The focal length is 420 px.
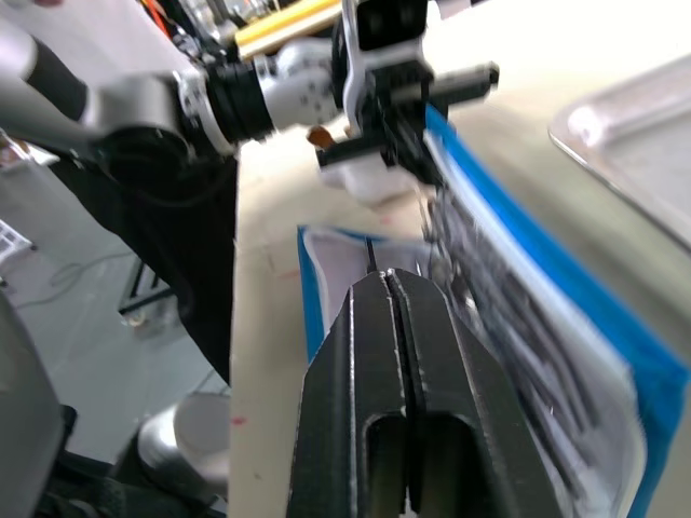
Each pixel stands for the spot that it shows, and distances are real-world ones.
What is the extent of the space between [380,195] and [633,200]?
0.160 metres

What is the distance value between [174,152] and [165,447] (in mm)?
244

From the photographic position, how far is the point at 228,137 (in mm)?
343

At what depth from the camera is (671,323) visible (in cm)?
17.4

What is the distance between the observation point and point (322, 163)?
0.871 feet

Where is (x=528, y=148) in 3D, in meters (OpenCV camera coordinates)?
(0.134, -0.079, 0.309)

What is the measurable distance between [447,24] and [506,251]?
2.221ft

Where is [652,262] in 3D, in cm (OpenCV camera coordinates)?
(14.6, 0.3, 19.9)

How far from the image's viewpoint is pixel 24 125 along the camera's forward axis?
288 mm

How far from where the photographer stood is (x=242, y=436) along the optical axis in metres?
0.212

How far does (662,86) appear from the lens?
28.6 centimetres

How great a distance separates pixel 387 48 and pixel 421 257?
0.123m

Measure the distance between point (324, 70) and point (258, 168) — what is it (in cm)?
19.6

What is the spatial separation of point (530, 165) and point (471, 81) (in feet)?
0.258

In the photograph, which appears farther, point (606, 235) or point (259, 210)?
point (259, 210)

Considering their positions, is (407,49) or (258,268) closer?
(407,49)

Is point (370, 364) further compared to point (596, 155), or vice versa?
point (596, 155)

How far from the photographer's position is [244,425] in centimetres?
21.7

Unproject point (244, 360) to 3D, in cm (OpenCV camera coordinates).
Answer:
(-6.0, 6.3, 25.4)

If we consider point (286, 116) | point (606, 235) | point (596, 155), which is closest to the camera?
point (606, 235)

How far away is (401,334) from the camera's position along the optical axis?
6.8 centimetres

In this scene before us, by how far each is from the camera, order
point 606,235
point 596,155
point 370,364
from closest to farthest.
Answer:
point 370,364 < point 606,235 < point 596,155

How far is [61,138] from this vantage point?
303mm
